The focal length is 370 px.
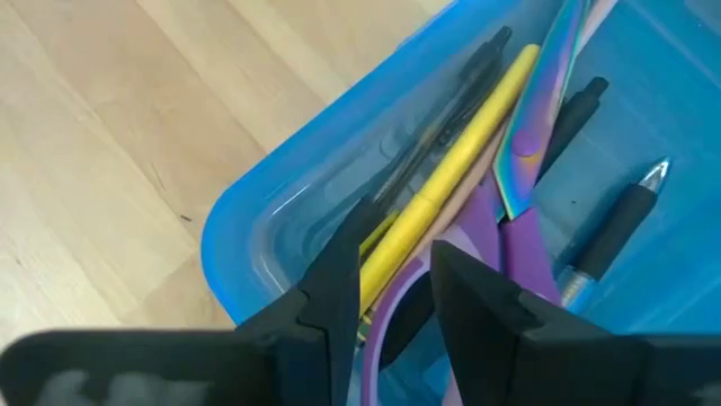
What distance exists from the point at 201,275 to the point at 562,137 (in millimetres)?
154

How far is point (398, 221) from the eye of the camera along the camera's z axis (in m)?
0.14

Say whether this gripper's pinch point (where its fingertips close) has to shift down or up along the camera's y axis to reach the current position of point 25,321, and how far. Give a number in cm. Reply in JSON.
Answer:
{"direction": "down", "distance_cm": 3.3}

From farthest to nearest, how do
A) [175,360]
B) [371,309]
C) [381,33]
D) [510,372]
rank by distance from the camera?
[381,33] > [371,309] > [510,372] > [175,360]

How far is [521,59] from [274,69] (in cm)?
10.3

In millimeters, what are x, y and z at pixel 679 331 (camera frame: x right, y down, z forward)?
(119, 48, 133)

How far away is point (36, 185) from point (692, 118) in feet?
0.91

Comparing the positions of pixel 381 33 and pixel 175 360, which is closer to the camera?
pixel 175 360

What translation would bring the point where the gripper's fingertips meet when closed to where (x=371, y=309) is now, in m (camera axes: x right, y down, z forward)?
(-0.006, 0.021, 0.023)

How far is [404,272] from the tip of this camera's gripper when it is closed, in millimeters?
21

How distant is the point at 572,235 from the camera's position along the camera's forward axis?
0.458 feet

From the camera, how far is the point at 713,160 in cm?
13.8

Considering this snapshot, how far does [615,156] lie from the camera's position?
0.14 metres

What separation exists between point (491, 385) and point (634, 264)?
0.11 meters

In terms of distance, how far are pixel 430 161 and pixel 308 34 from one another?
0.257 feet

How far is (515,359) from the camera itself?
5.9cm

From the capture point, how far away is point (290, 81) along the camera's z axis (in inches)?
6.21

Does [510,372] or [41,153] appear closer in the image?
[510,372]

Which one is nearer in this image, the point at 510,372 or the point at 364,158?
the point at 510,372

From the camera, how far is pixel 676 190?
5.45 inches

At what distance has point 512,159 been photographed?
0.13m

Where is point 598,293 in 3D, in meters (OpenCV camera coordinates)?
(0.092, 0.035, 0.137)

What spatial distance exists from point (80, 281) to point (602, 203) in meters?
0.22

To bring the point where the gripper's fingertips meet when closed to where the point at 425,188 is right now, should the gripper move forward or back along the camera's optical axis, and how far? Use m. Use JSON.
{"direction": "forward", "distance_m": 0.030}

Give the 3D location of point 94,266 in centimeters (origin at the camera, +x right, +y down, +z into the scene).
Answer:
(-11.4, 2.8, 15.5)

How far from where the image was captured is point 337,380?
0.08m

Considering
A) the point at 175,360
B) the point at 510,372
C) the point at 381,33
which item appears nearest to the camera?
the point at 175,360
